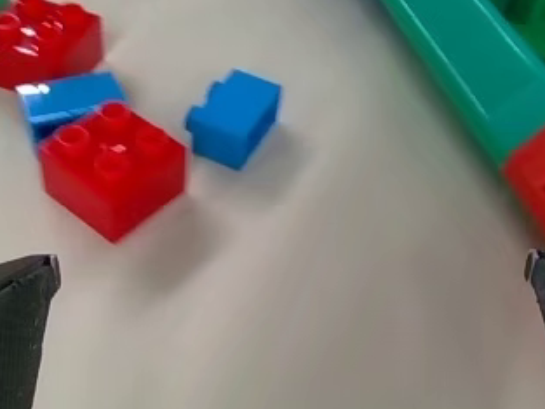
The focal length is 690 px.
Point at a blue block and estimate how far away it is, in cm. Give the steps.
Location: (237, 115)
Endpoints: (208, 98), (262, 138)
Size in pixels = √((262 − 208)² + (138 − 98)²) = 67 px
Actual size ≈ 2.3 cm
Depth = focal length × actual size ÷ size in pixels = 690 × 2.3 ÷ 67 = 23.7 cm
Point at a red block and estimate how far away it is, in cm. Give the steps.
Location: (114, 167)
Endpoints: (63, 204), (160, 131)
Size in pixels = √((160 − 63)² + (204 − 131)²) = 121 px
Actual size ≈ 3.7 cm
Depth = focal length × actual size ÷ size in pixels = 690 × 3.7 ÷ 121 = 21.1 cm
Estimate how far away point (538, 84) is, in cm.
20.1
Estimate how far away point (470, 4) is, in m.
0.23
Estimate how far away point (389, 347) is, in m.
0.19
